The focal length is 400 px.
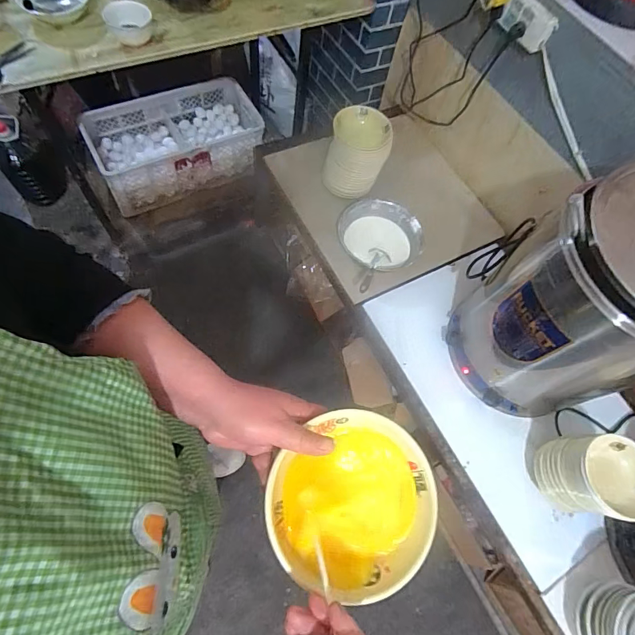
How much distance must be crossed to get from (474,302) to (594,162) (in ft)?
1.493

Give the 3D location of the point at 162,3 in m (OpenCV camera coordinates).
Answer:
(-0.432, -0.873, 1.123)

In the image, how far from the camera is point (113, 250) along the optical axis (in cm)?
164.5

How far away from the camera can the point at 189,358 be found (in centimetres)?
37.0

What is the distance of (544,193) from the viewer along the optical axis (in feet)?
3.843

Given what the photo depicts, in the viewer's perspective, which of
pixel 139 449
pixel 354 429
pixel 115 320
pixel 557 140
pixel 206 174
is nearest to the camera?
pixel 139 449

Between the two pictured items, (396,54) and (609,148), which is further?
(396,54)

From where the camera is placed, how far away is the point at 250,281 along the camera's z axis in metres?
1.667

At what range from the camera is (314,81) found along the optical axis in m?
1.720

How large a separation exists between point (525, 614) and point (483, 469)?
0.523m

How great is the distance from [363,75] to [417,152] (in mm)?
374

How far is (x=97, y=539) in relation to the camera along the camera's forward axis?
24.4 centimetres

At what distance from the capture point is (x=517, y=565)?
0.939 m

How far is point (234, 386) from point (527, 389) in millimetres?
834

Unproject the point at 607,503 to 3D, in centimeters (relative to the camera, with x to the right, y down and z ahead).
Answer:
(58.8, 37.8, 81.8)

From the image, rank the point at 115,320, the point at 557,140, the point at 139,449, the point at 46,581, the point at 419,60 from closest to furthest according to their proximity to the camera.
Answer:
the point at 46,581 → the point at 139,449 → the point at 115,320 → the point at 557,140 → the point at 419,60

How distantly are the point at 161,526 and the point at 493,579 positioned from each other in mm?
1274

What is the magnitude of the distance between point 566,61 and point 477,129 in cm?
29.7

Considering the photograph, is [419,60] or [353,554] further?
[419,60]

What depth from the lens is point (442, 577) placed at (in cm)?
124.9

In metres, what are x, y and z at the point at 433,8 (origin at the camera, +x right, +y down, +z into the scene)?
(0.351, -0.939, 1.224)

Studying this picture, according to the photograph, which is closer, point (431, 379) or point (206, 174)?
point (431, 379)

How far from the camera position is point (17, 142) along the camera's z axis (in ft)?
4.714
